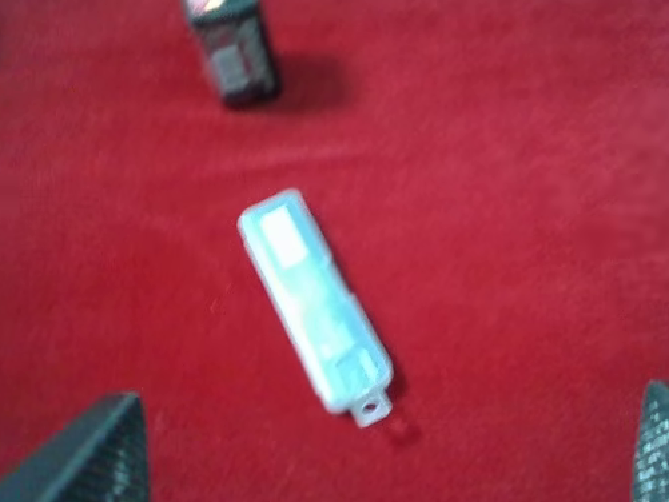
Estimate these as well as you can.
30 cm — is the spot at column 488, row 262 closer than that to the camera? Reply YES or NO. NO
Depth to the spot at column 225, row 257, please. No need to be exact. 45 cm
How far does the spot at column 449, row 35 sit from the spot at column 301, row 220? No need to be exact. 17 cm
